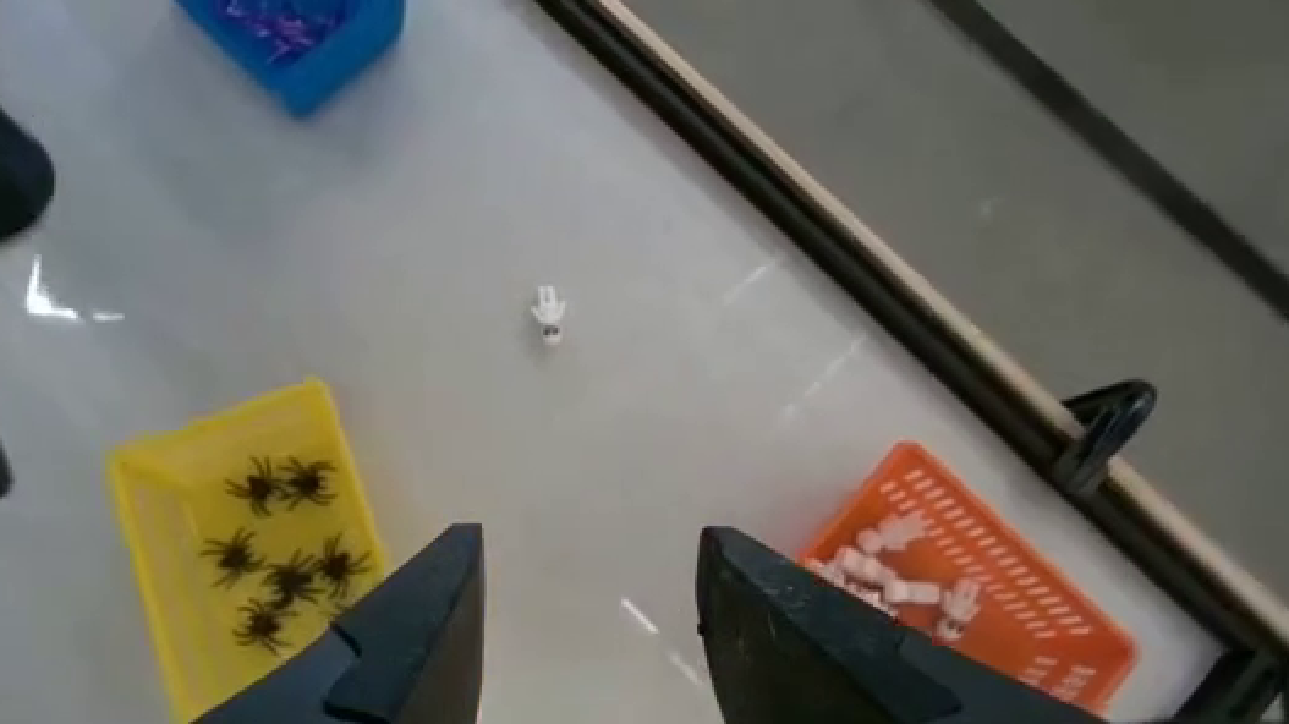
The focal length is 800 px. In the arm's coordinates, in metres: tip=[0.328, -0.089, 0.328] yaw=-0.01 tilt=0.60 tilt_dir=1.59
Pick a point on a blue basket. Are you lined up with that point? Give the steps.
Blue basket: at (309, 77)
Spot straight below the gripper: (569, 616)
Offset right in the image ≈ -0.147 m
Offset up in the image ≈ 0.303 m
Image right, in the arm's axes = (cos(yaw), sin(yaw)) = (cos(-0.01), sin(-0.01)) = (1.000, -0.010)
Image up, in the arm's axes = (-sin(yaw), cos(yaw)) = (0.010, 1.000)
Move = offset right × image right + offset up × image up = -0.147 × (1.000, -0.010) + 0.303 × (0.010, 1.000) = (-0.144, 0.304) m
New position = tip + move = (0.328, -0.089) + (-0.144, 0.304) = (0.184, 0.215) m
Length of the move = √((-0.144)² + 0.304²) = 0.336 m
Lined up (within 0.02 m)? 0.336 ≥ 0.02, so no
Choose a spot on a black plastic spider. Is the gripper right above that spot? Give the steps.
Black plastic spider: at (233, 554)
Spot straight below the gripper: (569, 616)
Offset right in the image ≈ -0.180 m
Offset up in the image ≈ 0.033 m
Image right, in the arm's axes = (cos(yaw), sin(yaw)) = (cos(-0.01), sin(-0.01)) = (1.000, -0.010)
Image up, in the arm's axes = (-sin(yaw), cos(yaw)) = (0.010, 1.000)
Move = offset right × image right + offset up × image up = -0.180 × (1.000, -0.010) + 0.033 × (0.010, 1.000) = (-0.180, 0.035) m
New position = tip + move = (0.328, -0.089) + (-0.180, 0.035) = (0.148, -0.054) m
Length of the move = √((-0.180)² + 0.035²) = 0.183 m
Lined up (within 0.02 m)? 0.183 ≥ 0.02, so no
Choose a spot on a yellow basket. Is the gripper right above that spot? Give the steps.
Yellow basket: at (179, 509)
Spot straight below the gripper: (569, 616)
Offset right in the image ≈ -0.209 m
Offset up in the image ≈ 0.056 m
Image right, in the arm's axes = (cos(yaw), sin(yaw)) = (cos(-0.01), sin(-0.01)) = (1.000, -0.010)
Image up, in the arm's axes = (-sin(yaw), cos(yaw)) = (0.010, 1.000)
Move = offset right × image right + offset up × image up = -0.209 × (1.000, -0.010) + 0.056 × (0.010, 1.000) = (-0.208, 0.058) m
New position = tip + move = (0.328, -0.089) + (-0.208, 0.058) = (0.120, -0.031) m
Length of the move = √((-0.208)² + 0.058²) = 0.216 m
Lined up (within 0.02 m)? 0.216 ≥ 0.02, so no
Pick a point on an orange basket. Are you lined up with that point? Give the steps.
Orange basket: at (1043, 637)
Spot straight below the gripper: (569, 616)
Offset right in the image ≈ 0.255 m
Offset up in the image ≈ -0.012 m
Image right, in the arm's axes = (cos(yaw), sin(yaw)) = (cos(-0.01), sin(-0.01)) = (1.000, -0.010)
Image up, in the arm's axes = (-sin(yaw), cos(yaw)) = (0.010, 1.000)
Move = offset right × image right + offset up × image up = 0.255 × (1.000, -0.010) + (-0.012) × (0.010, 1.000) = (0.255, -0.015) m
New position = tip + move = (0.328, -0.089) + (0.255, -0.015) = (0.583, -0.104) m
Length of the move = √(0.255² + (-0.015)²) = 0.255 m
Lined up (within 0.02 m)? 0.255 ≥ 0.02, so no
